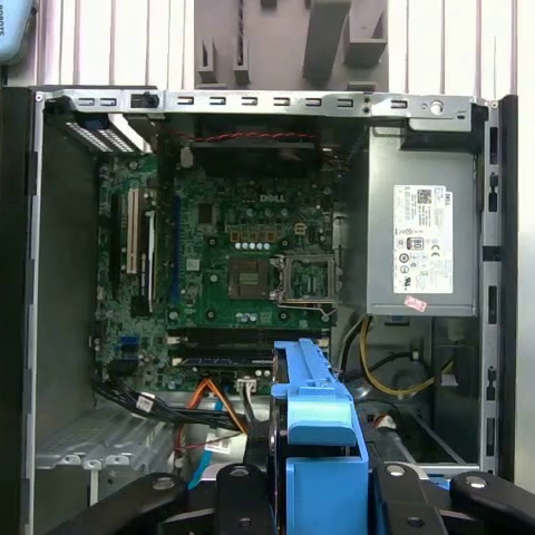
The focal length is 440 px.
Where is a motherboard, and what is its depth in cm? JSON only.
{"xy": [217, 268], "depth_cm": 45.7}
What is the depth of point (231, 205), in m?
0.458
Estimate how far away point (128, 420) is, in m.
0.417
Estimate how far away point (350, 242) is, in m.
0.403
